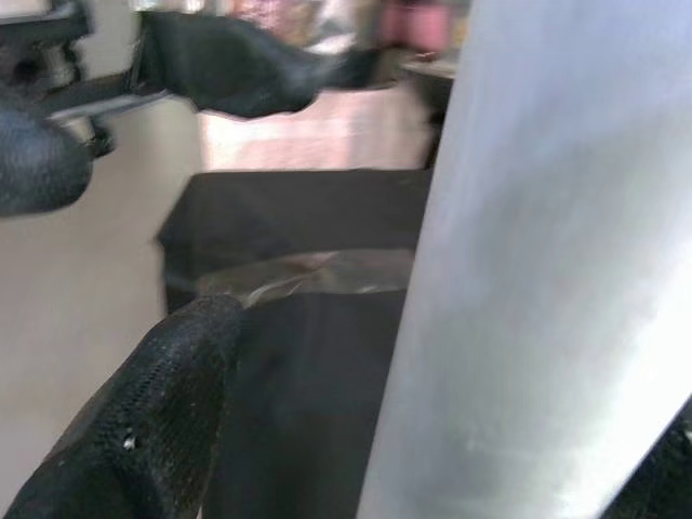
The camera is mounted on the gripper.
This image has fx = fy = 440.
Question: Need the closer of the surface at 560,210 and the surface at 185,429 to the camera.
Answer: The surface at 560,210.

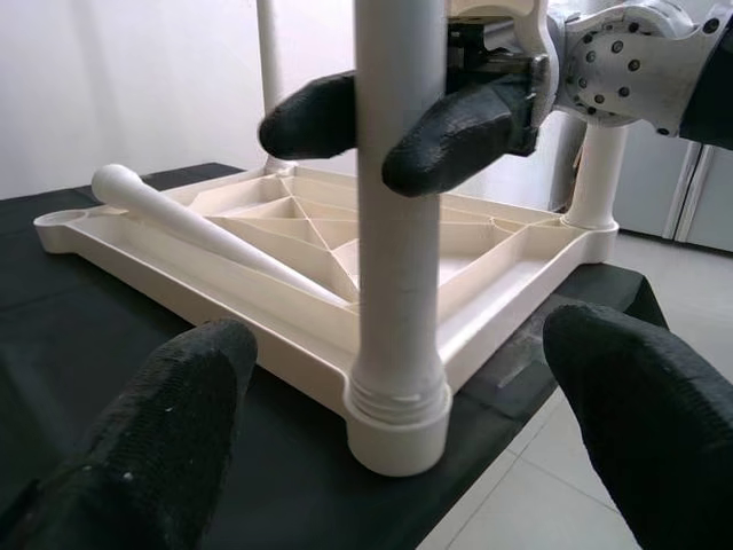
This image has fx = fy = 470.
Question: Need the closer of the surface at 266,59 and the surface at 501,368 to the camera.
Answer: The surface at 501,368.

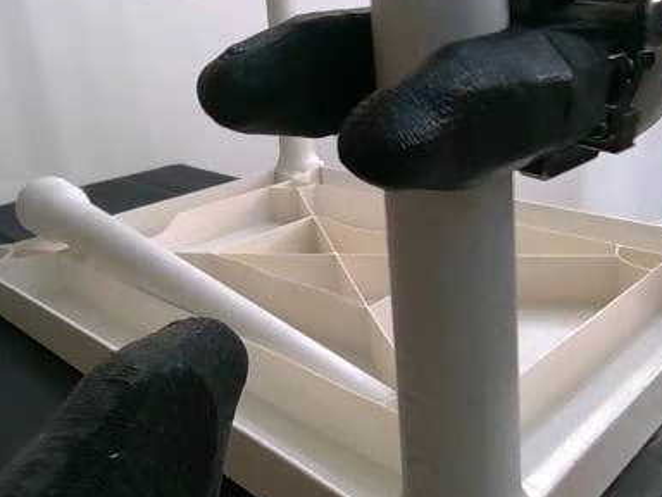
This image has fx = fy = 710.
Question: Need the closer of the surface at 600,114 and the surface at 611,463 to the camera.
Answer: The surface at 600,114.

